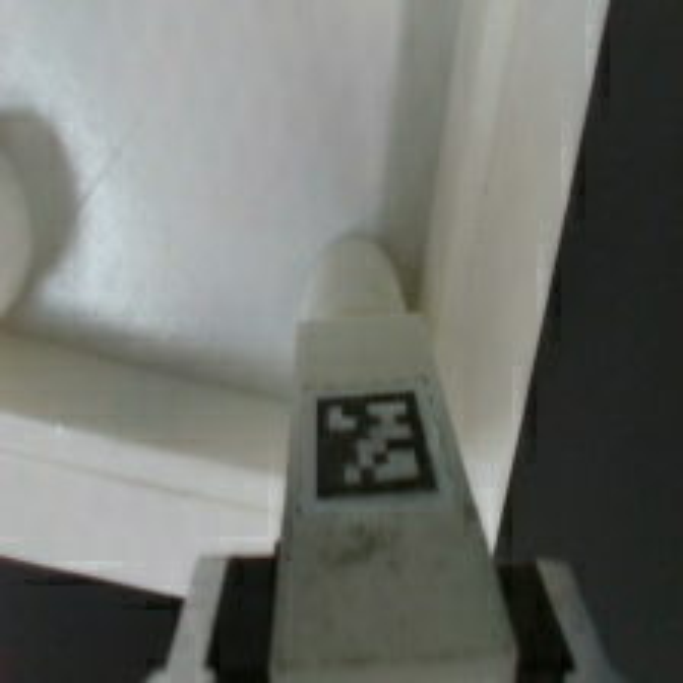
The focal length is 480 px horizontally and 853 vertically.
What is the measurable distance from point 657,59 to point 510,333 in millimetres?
68

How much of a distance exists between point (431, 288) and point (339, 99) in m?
0.041

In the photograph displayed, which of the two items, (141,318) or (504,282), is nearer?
(504,282)

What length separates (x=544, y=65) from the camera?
111 millimetres

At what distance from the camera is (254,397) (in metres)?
0.157

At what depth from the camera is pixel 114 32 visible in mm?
133

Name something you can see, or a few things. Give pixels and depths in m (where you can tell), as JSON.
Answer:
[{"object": "leg", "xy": [373, 431]}, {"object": "round boss", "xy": [19, 214], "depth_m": 0.140}]

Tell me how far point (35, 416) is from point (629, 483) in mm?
192

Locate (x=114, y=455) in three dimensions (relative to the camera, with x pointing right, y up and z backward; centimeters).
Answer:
(-6.5, -1.9, -13.5)

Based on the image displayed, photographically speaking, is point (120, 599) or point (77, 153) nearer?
point (77, 153)

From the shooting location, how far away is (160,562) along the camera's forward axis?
0.142m

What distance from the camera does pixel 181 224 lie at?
5.74 inches

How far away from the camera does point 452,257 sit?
0.124 metres

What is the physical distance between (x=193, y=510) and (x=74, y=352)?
0.166ft

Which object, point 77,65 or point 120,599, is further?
point 120,599

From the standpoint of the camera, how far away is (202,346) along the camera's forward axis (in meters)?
0.155

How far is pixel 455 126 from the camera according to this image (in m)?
0.131

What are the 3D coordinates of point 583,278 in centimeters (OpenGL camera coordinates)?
(7.6, 1.0, -15.5)
